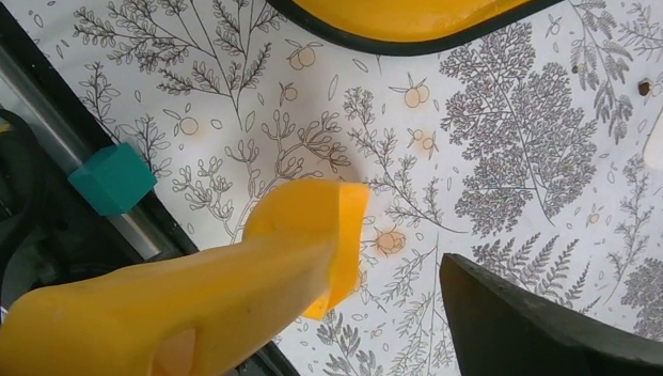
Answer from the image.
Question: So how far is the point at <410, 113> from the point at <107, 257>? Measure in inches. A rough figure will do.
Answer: About 7 inches.

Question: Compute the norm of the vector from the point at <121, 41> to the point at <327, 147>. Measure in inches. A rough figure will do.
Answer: About 5 inches.

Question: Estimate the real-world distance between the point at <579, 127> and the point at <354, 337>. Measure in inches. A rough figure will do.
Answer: About 8 inches.

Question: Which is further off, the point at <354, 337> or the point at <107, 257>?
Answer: The point at <354, 337>.

